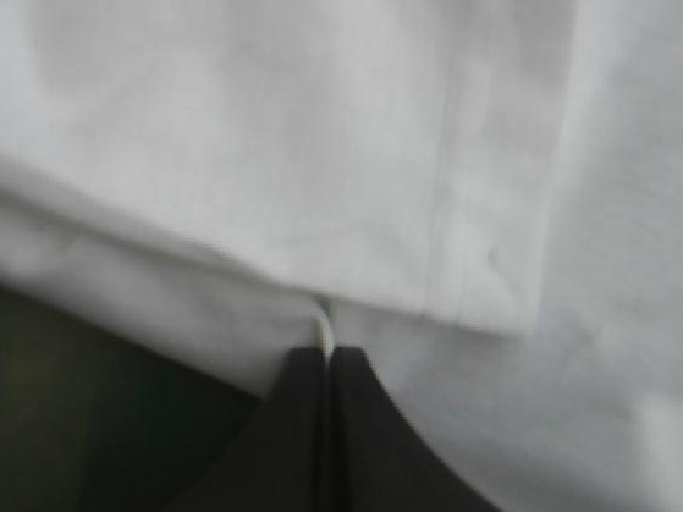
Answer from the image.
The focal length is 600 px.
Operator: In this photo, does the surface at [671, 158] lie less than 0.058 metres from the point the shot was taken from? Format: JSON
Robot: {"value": false}
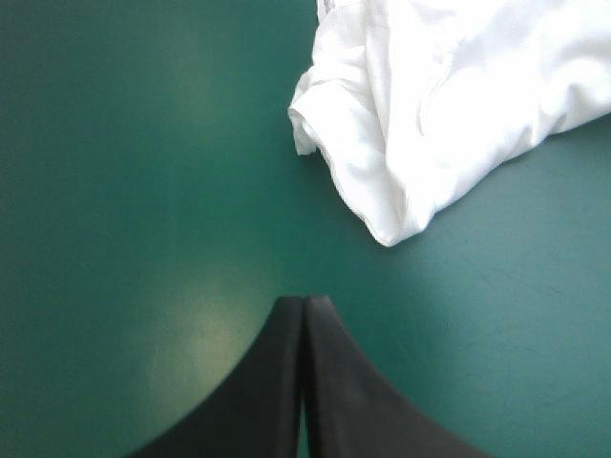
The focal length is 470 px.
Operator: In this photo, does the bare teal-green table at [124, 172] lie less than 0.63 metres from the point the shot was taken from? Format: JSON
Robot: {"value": true}
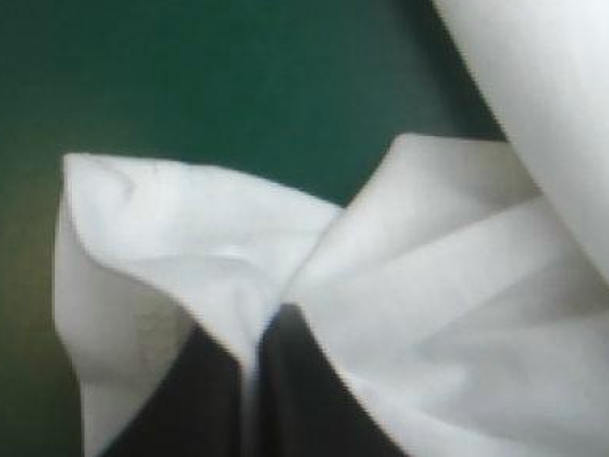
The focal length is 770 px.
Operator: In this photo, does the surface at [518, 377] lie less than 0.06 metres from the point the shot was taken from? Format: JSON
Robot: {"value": false}
